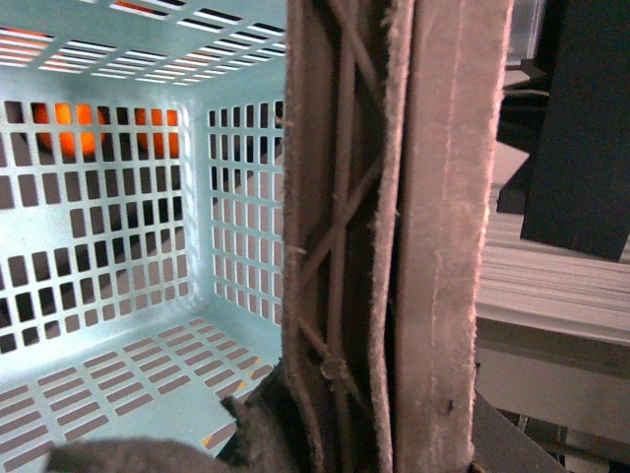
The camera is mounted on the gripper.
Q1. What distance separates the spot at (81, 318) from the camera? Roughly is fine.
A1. roughly 12 inches

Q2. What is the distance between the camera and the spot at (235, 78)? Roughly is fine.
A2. roughly 12 inches

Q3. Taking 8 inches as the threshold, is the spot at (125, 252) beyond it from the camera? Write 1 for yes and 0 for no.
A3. 1

